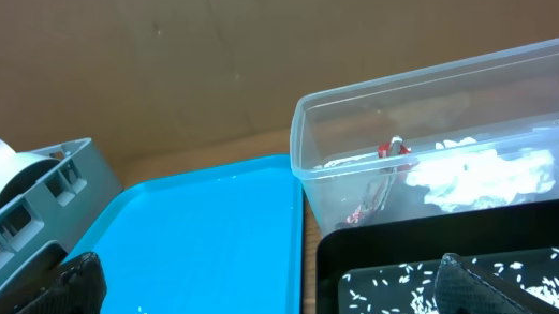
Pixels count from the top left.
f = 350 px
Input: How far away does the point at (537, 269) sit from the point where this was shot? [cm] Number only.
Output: 26.9
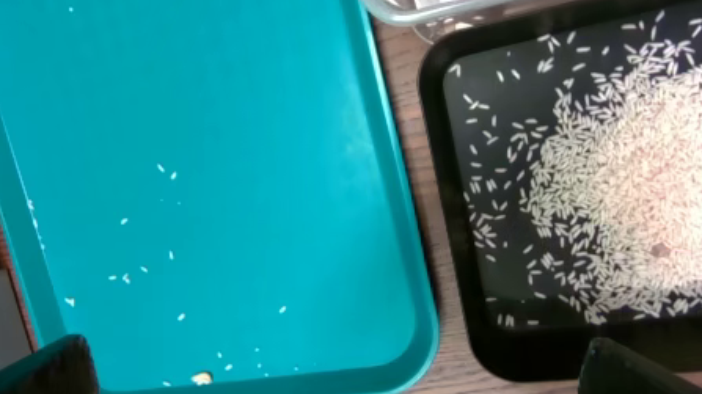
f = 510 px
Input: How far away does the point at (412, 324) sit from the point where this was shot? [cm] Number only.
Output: 32.0
